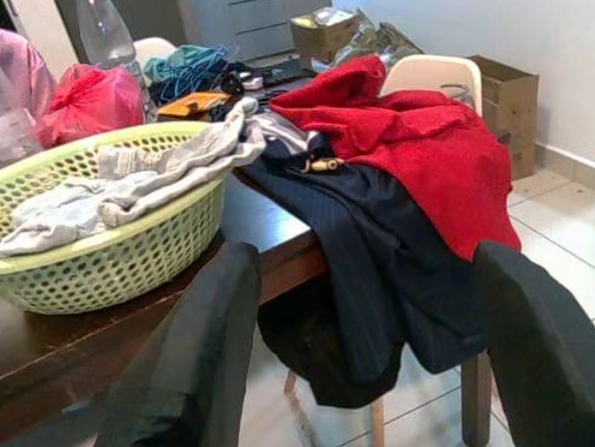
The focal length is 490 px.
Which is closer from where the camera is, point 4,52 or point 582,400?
point 582,400

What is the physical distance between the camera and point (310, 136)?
1.940 feet

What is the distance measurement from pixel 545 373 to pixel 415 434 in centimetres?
106.7

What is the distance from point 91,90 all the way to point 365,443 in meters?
0.843

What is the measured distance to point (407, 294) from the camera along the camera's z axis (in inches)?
22.04

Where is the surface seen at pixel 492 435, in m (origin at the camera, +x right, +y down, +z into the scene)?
(0.393, 0.426, 0.984)

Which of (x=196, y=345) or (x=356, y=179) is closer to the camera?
(x=196, y=345)

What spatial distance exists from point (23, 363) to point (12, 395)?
0.027m

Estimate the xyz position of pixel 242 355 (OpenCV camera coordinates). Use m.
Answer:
(-0.010, 0.023, 0.089)

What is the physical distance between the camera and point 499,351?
8.8cm

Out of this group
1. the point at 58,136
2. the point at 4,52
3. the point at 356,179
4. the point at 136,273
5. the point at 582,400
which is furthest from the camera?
the point at 4,52

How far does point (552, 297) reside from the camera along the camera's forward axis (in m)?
0.078

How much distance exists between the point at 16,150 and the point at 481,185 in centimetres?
61.7

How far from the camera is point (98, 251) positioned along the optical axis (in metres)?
0.382

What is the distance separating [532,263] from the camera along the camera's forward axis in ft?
0.292

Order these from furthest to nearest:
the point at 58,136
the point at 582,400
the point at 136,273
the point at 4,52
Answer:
1. the point at 4,52
2. the point at 58,136
3. the point at 136,273
4. the point at 582,400

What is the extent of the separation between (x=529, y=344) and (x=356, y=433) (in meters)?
1.073

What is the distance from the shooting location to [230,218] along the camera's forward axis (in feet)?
1.819

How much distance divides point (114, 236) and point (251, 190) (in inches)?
9.58

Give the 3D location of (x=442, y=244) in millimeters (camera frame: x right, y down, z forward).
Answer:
(157, 23, 526)

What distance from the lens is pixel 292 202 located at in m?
0.532

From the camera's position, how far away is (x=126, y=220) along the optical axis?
1.242 ft

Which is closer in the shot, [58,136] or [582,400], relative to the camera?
[582,400]
